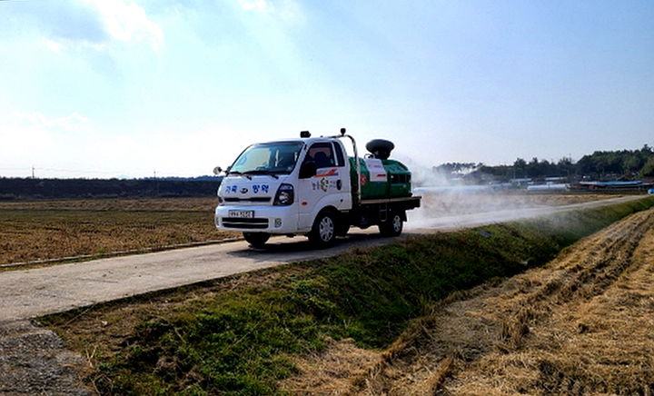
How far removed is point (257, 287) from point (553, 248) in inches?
531

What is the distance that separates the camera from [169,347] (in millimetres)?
5715

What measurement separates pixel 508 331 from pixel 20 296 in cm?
662

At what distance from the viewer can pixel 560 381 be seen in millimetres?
6008

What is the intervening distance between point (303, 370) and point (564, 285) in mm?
7859

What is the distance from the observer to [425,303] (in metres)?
9.80

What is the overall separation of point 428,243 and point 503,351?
6.43m

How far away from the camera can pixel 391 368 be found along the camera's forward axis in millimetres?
6414

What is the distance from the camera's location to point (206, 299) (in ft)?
23.2

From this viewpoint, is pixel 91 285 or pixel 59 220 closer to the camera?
pixel 91 285

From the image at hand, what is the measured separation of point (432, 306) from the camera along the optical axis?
961 cm

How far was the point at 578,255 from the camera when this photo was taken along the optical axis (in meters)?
16.9

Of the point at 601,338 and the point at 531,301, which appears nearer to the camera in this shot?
the point at 601,338

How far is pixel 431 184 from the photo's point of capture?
98.7 ft

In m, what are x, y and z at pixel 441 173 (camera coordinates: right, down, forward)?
(6.53, -1.37, 31.36)

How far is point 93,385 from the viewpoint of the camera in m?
4.77

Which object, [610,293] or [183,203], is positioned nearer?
[610,293]

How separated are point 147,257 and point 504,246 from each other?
10160 mm

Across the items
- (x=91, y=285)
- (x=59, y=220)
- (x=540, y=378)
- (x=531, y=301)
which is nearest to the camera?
(x=540, y=378)

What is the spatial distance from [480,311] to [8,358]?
7.11 metres

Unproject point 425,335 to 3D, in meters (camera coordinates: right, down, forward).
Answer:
(1.40, 1.95, 7.84)

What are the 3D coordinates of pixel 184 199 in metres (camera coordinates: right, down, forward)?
(-16.37, 0.16, 63.53)

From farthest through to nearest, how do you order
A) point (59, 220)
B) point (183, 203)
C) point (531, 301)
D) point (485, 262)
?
point (183, 203), point (59, 220), point (485, 262), point (531, 301)
